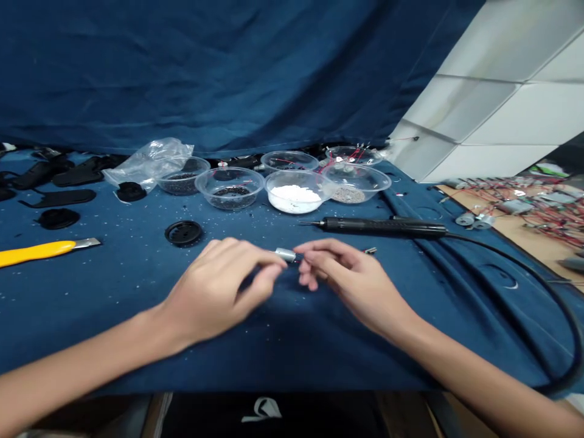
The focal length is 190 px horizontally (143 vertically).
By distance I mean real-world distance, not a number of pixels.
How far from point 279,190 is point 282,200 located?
41 mm

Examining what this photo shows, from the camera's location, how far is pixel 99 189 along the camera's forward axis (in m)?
0.362

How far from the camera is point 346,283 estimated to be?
195 millimetres

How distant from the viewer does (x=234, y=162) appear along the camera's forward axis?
497mm

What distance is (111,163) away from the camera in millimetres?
402

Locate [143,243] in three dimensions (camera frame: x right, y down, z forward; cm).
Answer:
(-25.1, 5.5, 28.0)

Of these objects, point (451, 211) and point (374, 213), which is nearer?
point (374, 213)

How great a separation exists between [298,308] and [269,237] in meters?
0.148

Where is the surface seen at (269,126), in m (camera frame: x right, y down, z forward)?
(-0.053, -0.292, 0.452)

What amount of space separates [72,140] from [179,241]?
0.519 meters

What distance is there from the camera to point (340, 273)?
0.198 metres

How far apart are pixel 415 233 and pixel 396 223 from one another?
0.154 feet

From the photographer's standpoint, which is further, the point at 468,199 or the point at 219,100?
the point at 468,199

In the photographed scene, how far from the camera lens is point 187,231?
11.92 inches

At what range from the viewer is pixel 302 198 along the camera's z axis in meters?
0.432

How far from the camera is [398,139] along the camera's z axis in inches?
25.29

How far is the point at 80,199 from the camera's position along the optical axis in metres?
0.326

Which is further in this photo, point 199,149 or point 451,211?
point 451,211

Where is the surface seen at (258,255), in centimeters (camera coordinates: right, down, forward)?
(-2.8, 4.0, 15.5)

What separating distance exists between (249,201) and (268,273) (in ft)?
0.917

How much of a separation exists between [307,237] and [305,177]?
221mm
